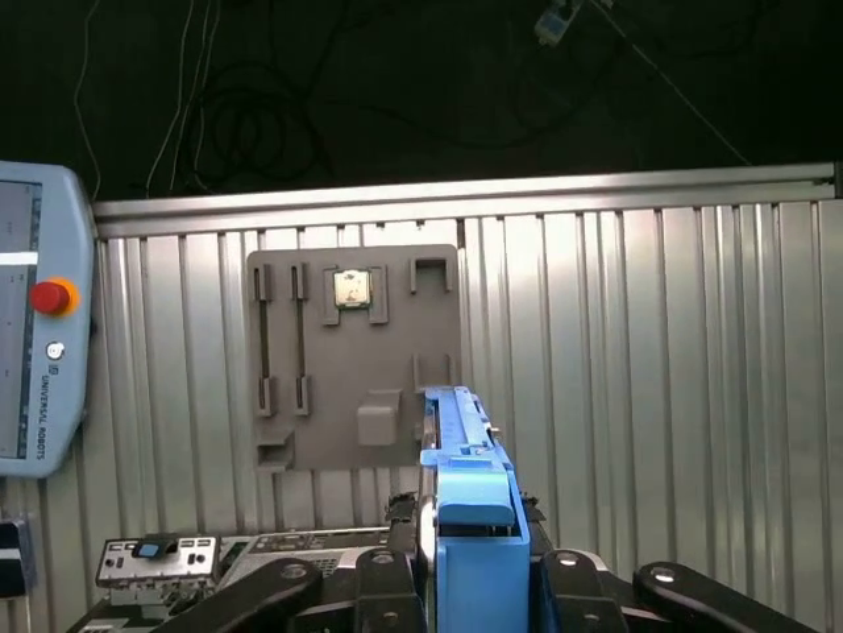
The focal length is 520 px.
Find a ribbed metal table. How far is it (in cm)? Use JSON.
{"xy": [660, 394], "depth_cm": 52.3}
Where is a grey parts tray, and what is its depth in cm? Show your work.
Pixel: (352, 356)
Edges: (350, 247), (360, 468)
Apparent span = √((360 − 350)² + (468 − 247)²) = 221 px
Real span ≈ 21.9 cm
Depth = focal length × real span ÷ apparent span = 520 × 21.9 ÷ 221 = 51.5 cm
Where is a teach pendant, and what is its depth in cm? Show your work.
Pixel: (34, 331)
Edges: (48, 165), (48, 475)
Apparent span = 475 − 165 = 310 px
Real span ≈ 29.0 cm
Depth = focal length × real span ÷ apparent span = 520 × 29.0 ÷ 310 = 48.6 cm
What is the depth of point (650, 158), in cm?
134.8
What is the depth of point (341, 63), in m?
1.332
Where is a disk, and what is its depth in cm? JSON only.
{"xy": [465, 463], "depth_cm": 13.4}
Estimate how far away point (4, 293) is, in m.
0.483
